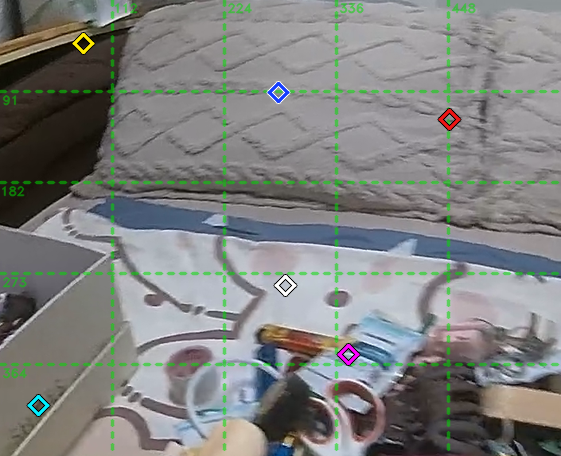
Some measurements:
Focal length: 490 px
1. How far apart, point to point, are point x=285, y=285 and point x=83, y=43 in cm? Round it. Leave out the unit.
73
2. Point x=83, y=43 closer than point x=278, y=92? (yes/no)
no
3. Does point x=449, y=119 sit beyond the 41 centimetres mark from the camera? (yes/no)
yes
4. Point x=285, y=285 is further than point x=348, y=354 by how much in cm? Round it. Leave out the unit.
14
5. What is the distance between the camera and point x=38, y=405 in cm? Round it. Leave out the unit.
33
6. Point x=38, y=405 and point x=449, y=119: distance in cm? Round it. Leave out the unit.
64
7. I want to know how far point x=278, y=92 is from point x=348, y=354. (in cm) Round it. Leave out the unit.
50
